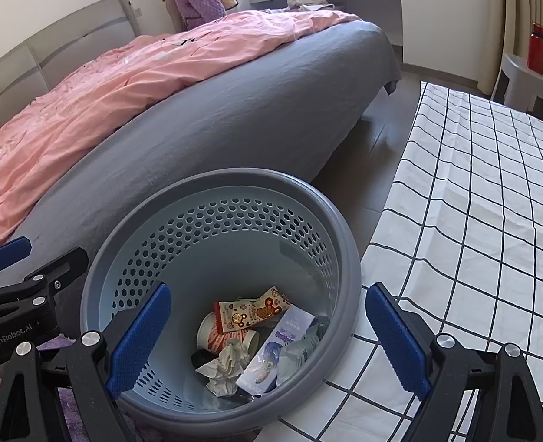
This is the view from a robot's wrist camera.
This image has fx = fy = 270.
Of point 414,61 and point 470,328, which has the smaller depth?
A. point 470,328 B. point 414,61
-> A
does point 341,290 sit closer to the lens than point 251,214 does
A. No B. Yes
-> B
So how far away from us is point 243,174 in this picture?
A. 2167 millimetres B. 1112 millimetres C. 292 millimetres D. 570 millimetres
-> C
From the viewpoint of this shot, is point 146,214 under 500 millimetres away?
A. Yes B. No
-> A
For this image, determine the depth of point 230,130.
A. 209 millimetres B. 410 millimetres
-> B
